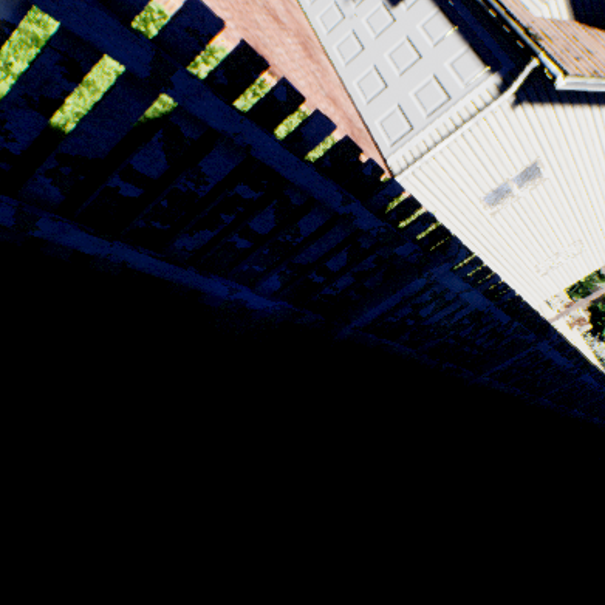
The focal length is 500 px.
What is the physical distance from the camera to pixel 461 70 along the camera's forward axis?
961 cm

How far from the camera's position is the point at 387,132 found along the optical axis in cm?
1043

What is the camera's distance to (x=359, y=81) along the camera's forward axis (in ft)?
37.3

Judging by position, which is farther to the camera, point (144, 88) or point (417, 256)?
point (417, 256)

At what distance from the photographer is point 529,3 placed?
9.16m

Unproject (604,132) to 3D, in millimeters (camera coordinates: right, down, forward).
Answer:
(6672, -3775, 10135)

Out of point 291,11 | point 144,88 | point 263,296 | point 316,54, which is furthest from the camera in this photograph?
point 291,11

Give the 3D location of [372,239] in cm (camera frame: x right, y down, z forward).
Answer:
(41, -37, 278)

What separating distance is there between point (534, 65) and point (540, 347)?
18.6ft

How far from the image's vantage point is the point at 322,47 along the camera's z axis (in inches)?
505

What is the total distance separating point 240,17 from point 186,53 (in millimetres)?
7259

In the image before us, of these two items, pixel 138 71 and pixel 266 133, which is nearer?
pixel 138 71

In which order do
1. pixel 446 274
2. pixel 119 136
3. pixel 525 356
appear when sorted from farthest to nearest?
pixel 525 356 → pixel 446 274 → pixel 119 136

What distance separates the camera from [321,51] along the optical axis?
40.0 feet

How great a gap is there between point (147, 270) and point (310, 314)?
113cm

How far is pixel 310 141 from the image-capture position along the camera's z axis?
6.84 feet

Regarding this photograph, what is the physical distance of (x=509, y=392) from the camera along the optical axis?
21.7 ft

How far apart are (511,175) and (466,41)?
9.67ft

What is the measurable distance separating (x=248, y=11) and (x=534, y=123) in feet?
18.8

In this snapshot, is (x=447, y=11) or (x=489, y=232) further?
(x=489, y=232)

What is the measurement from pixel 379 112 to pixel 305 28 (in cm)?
351

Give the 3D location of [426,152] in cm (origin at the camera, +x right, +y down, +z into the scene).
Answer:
(250, -301, 959)

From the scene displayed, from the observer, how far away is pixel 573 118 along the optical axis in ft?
31.2
